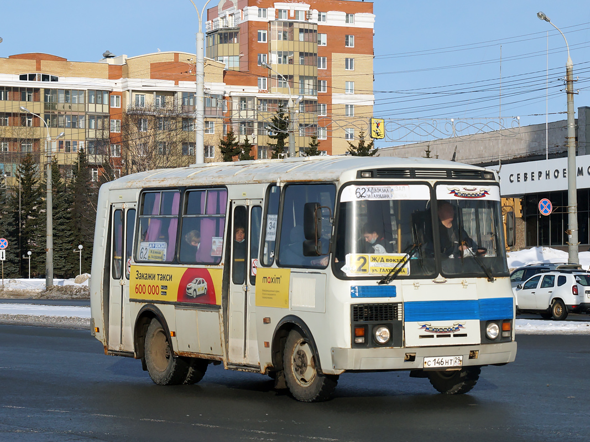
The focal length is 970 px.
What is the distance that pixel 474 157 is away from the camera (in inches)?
3099

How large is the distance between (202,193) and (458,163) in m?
3.41

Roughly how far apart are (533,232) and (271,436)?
52.8 m

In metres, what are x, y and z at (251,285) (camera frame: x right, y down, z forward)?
(-0.51, 0.77, 11.46)

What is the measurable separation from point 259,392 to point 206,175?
2.85m

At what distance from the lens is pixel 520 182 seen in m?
57.2

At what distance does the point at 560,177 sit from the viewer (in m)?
53.4

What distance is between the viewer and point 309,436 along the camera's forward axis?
8593 mm

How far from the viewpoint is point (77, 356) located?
677 inches

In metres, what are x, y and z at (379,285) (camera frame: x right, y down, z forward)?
(0.87, 0.67, 10.03)

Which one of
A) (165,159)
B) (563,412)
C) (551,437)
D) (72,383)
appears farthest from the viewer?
(165,159)

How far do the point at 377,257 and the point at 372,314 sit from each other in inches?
23.2

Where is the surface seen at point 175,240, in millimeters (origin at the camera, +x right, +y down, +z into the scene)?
(-1594, 253, 12925)

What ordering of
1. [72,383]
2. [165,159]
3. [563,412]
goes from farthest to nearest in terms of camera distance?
[165,159]
[72,383]
[563,412]

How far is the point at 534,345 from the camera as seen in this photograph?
19.4 meters

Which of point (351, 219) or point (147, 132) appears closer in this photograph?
point (351, 219)

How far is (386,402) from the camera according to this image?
10911 millimetres

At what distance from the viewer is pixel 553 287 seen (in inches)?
1123

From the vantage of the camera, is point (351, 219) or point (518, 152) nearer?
point (351, 219)

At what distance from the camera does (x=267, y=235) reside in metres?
11.3

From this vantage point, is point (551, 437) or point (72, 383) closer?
point (551, 437)

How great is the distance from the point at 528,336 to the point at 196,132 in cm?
1114

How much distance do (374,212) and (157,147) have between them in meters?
60.6
